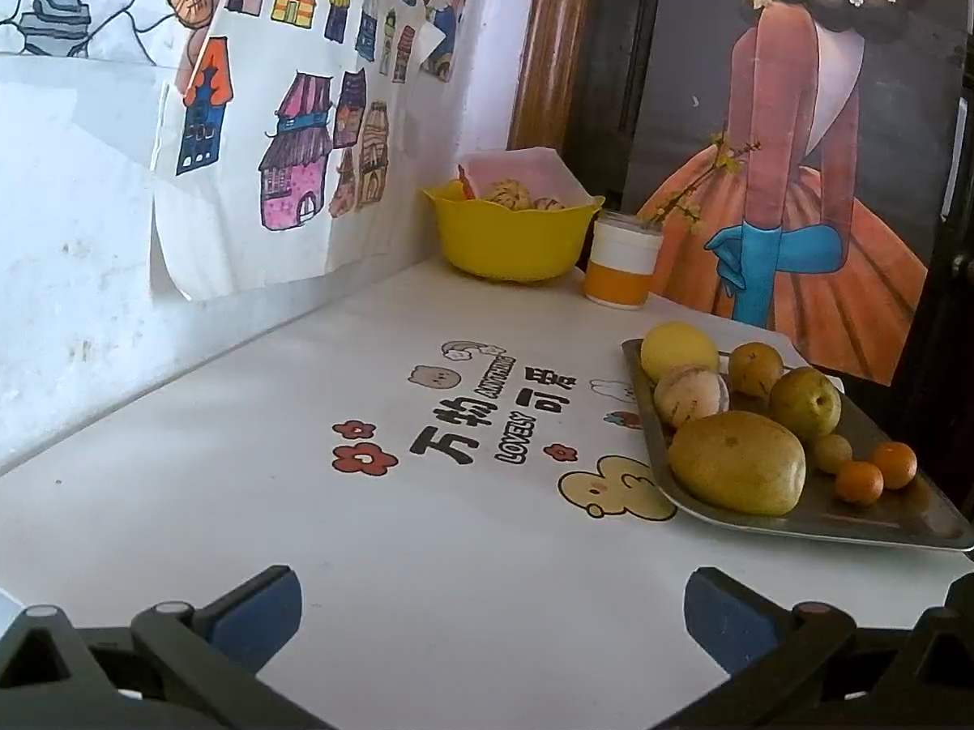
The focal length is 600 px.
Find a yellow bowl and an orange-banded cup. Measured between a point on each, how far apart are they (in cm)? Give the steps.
Yellow bowl: at (494, 242), depth ≈ 63.4 cm
Orange-banded cup: at (625, 249), depth ≈ 64.5 cm
Gap across the image ≈ 14.7 cm
Depth gap = 64.5 - 63.4 = 1.1 cm
Distance = sqrt(gap across the image^2 + depth gap^2) = sqrt(14.7^2 + 1.1^2) = 14.7 cm
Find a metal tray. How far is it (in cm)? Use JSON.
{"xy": [917, 516], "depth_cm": 29.7}
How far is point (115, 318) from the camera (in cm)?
25.9
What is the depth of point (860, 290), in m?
0.921
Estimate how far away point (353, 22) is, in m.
0.363
